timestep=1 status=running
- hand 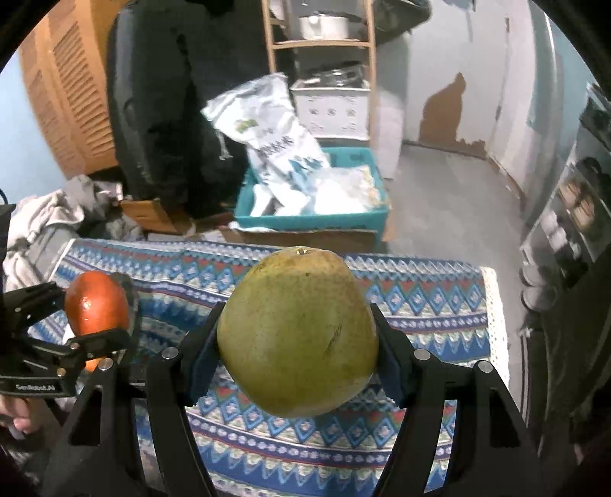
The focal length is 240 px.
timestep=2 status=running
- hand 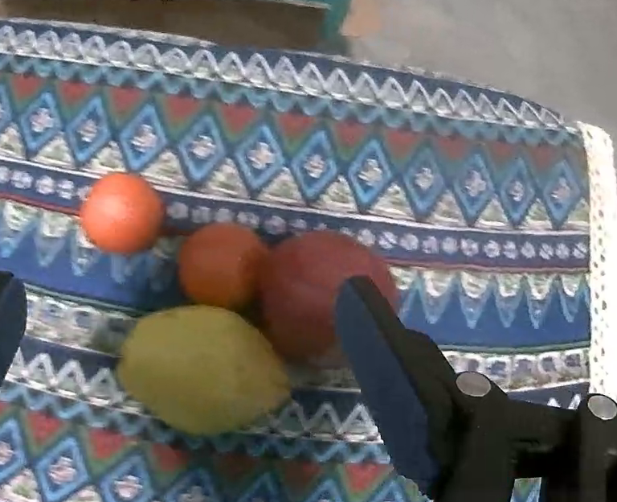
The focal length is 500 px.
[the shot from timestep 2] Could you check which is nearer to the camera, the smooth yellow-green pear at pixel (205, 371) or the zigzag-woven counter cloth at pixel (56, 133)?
the smooth yellow-green pear
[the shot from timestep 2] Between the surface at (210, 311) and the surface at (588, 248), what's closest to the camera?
the surface at (210, 311)
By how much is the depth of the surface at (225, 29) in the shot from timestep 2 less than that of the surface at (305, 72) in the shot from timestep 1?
220 mm
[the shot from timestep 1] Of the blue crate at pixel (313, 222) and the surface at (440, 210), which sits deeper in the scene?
the surface at (440, 210)
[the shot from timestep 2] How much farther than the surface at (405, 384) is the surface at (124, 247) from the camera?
161 mm
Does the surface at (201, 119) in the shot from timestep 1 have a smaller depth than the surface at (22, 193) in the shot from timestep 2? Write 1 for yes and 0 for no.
0
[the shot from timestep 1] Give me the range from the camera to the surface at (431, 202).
990 mm
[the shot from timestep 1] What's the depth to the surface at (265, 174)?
562 mm
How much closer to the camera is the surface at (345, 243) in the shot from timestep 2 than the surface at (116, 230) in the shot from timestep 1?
634 mm
